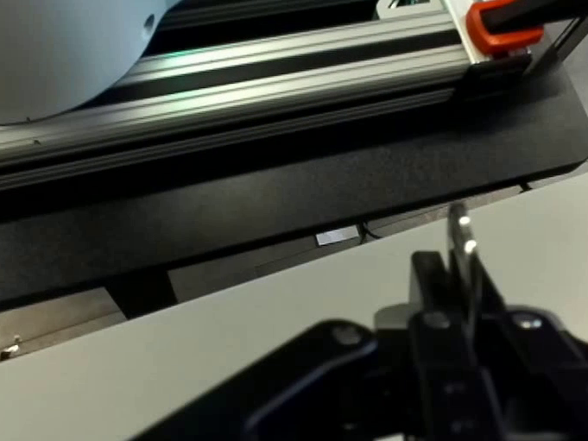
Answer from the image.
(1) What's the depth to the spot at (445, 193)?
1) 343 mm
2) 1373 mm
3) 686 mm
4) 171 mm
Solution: 1
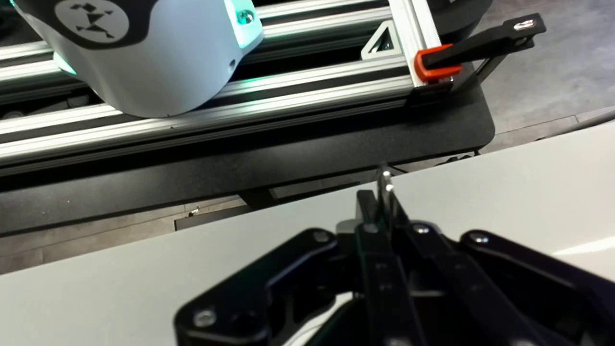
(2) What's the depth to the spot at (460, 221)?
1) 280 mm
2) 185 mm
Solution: 1
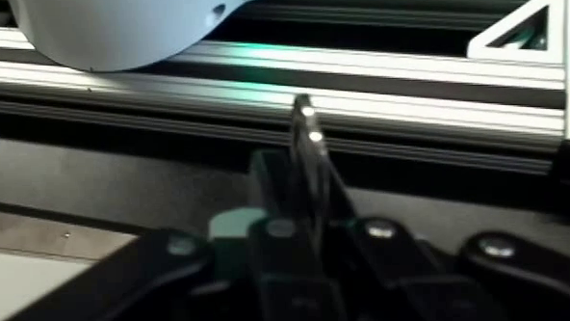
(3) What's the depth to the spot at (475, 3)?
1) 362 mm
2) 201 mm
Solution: 1
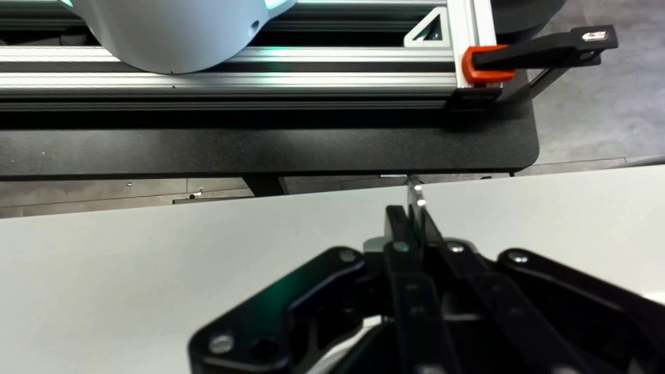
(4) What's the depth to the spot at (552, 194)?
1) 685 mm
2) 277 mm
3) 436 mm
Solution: 2
